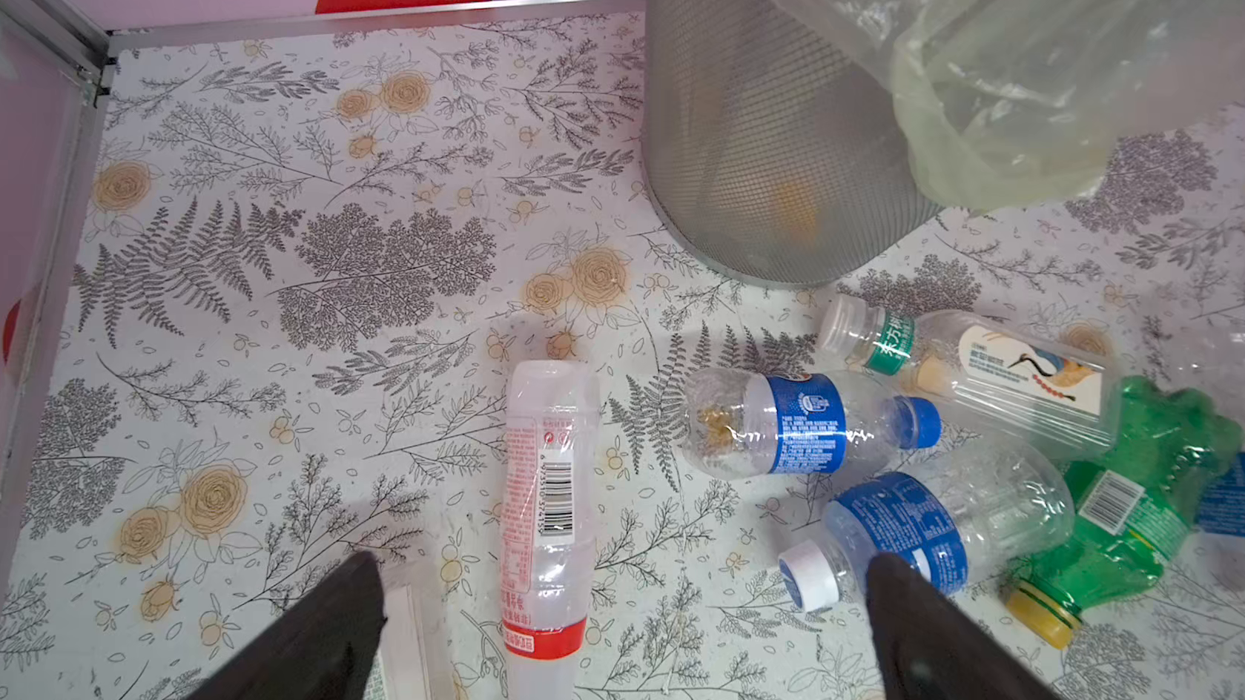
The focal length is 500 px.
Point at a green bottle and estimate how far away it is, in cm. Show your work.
Location: (1135, 490)
Edge pixels: (1040, 636), (1193, 390)
Apparent size = √((1193 − 1040)² + (636 − 390)²) = 290 px
Real size ≈ 16.2 cm
Distance from the camera = focal length × real size / apparent size = 500 × 16.2 / 290 = 27.9 cm
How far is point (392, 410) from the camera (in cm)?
33.5
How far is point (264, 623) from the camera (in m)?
0.29
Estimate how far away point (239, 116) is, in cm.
39.9
